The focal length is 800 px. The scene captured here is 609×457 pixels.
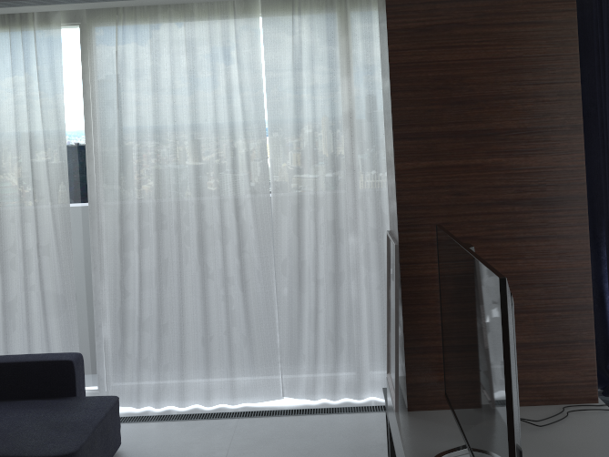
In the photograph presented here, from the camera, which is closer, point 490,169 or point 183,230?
point 490,169

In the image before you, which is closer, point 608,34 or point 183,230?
point 608,34

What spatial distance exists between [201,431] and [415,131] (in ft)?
7.95

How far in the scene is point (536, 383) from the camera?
136 inches

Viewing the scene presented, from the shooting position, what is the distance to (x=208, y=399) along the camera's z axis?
521cm

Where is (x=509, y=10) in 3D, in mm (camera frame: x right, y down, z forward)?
(857, -908, 3276)

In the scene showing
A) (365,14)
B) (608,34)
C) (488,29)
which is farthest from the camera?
(365,14)

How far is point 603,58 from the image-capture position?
185 inches

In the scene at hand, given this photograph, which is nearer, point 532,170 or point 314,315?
point 532,170

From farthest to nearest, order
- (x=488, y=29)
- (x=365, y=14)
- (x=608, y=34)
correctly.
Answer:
(x=365, y=14) > (x=608, y=34) > (x=488, y=29)

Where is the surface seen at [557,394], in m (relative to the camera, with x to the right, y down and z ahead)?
(1.05, 0.68, 3.45)

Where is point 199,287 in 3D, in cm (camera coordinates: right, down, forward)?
(-66, 36, 516)

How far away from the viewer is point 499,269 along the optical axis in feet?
11.2

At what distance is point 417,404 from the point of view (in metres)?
3.48

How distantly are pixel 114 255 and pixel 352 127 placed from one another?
1724 millimetres

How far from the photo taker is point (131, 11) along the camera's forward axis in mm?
5013

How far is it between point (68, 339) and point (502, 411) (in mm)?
3731

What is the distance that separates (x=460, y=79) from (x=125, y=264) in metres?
2.67

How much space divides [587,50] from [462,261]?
2855 mm

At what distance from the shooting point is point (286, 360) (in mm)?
5212

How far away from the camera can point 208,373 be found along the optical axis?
5197mm

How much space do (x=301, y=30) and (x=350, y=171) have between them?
3.08ft

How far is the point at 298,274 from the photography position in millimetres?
5094
